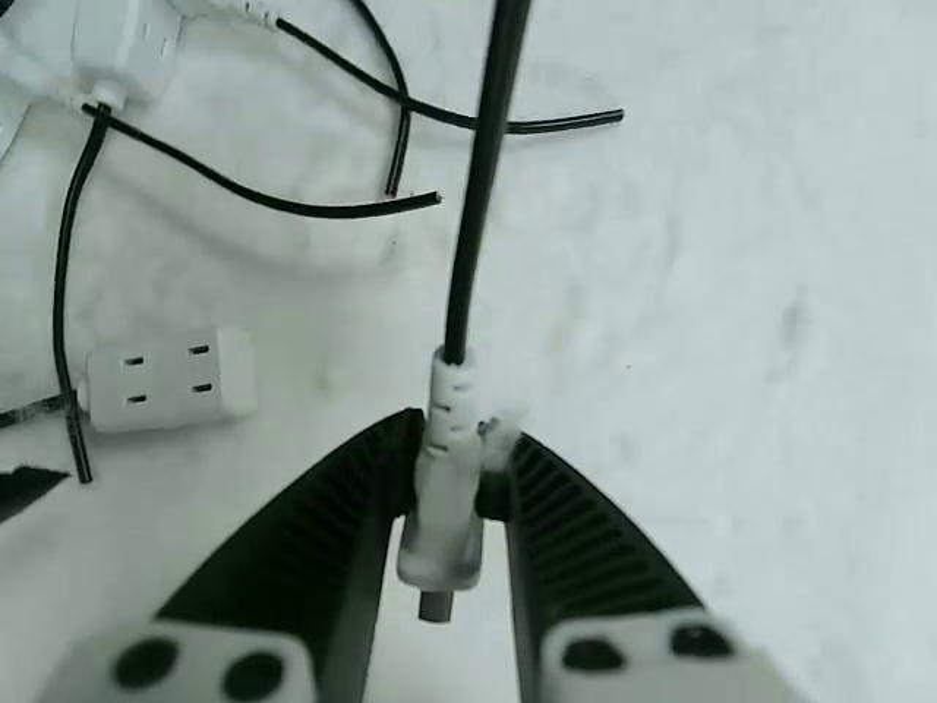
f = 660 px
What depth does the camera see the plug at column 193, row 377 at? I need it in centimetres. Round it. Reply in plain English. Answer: The depth of the plug at column 193, row 377 is 21 centimetres.
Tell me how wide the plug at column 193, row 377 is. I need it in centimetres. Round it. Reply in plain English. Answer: The width across the plug at column 193, row 377 works out to 3 centimetres.
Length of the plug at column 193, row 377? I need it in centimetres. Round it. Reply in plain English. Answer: At full length, the plug at column 193, row 377 measures close to 6 centimetres.
